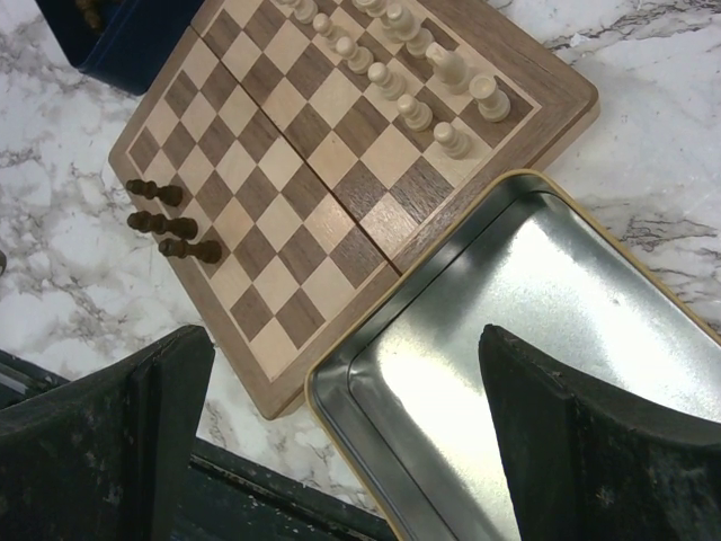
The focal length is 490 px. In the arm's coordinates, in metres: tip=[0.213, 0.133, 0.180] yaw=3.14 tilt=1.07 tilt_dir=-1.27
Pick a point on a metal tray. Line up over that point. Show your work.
Metal tray: pixel (527, 271)
Going straight down, the gripper lands at: (487, 331)
Error right in the image ~ 0.026 m
Error up in the image ~ 0.034 m
Image right, in the arm's axes = (cos(yaw), sin(yaw)) = (cos(3.14), sin(3.14)) = (-1.000, 0.002)
Image up, in the arm's axes = (-sin(yaw), cos(yaw)) = (-0.002, -1.000)
Move = error right * image right + error up * image up = 0.026 * (-1.000, 0.002) + 0.034 * (-0.002, -1.000) = (-0.026, -0.034) m
New position = tip + move = (0.213, 0.133) + (-0.026, -0.034) = (0.187, 0.099) m
Distance to move = sqrt((-0.026)**2 + (-0.034)**2) = 0.043 m
Lined up already (within 0.02 m)? 0.043 >= 0.02, so no
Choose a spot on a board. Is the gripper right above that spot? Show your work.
Board: pixel (328, 192)
Going straight down, the gripper lands at: (487, 331)
Error right in the image ~ -0.094 m
Error up in the image ~ 0.093 m
Image right, in the arm's axes = (cos(yaw), sin(yaw)) = (cos(3.14), sin(3.14)) = (-1.000, 0.002)
Image up, in the arm's axes = (-sin(yaw), cos(yaw)) = (-0.002, -1.000)
Move = error right * image right + error up * image up = -0.094 * (-1.000, 0.002) + 0.093 * (-0.002, -1.000) = (0.094, -0.093) m
New position = tip + move = (0.213, 0.133) + (0.094, -0.093) = (0.307, 0.040) m
Distance to move = sqrt(0.094**2 + (-0.093)**2) = 0.132 m
Lined up (within 0.02 m)? 0.132 >= 0.02, so no
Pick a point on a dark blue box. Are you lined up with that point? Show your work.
Dark blue box: pixel (119, 56)
Going straight down, the gripper lands at: (487, 331)
Error right in the image ~ -0.292 m
Error up in the image ~ 0.238 m
Image right, in the arm's axes = (cos(yaw), sin(yaw)) = (cos(3.14), sin(3.14)) = (-1.000, 0.002)
Image up, in the arm's axes = (-sin(yaw), cos(yaw)) = (-0.002, -1.000)
Move = error right * image right + error up * image up = -0.292 * (-1.000, 0.002) + 0.238 * (-0.002, -1.000) = (0.292, -0.239) m
New position = tip + move = (0.213, 0.133) + (0.292, -0.239) = (0.505, -0.106) m
Distance to move = sqrt(0.292**2 + (-0.239)**2) = 0.377 m
Lined up (within 0.02 m)? 0.377 >= 0.02, so no
